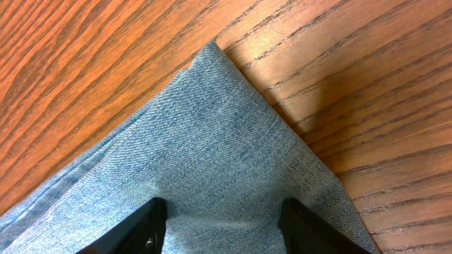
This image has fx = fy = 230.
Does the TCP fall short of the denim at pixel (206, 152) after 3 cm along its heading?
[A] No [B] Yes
A
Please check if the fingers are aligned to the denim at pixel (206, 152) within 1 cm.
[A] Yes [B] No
B
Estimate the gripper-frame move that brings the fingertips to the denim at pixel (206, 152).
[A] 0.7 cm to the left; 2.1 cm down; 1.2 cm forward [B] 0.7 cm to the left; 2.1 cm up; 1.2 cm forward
B
